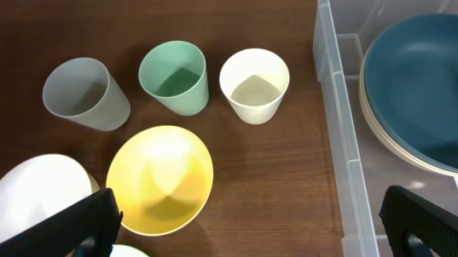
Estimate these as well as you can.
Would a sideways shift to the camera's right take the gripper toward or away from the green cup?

away from

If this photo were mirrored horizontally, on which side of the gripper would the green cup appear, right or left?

right

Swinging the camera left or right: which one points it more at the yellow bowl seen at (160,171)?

left

